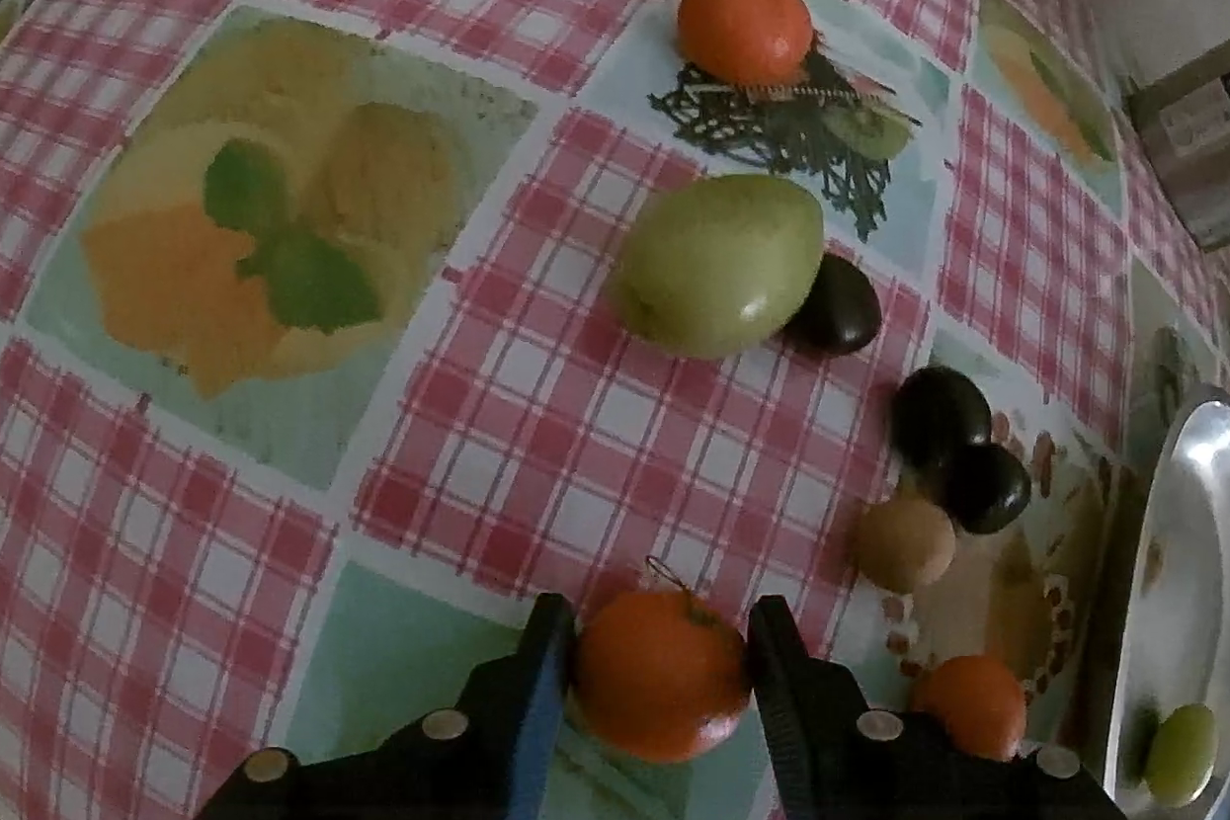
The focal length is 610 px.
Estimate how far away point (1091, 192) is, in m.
0.219
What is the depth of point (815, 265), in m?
0.128
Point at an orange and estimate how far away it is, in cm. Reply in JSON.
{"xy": [656, 680], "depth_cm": 10.4}
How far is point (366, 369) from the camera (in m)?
0.124
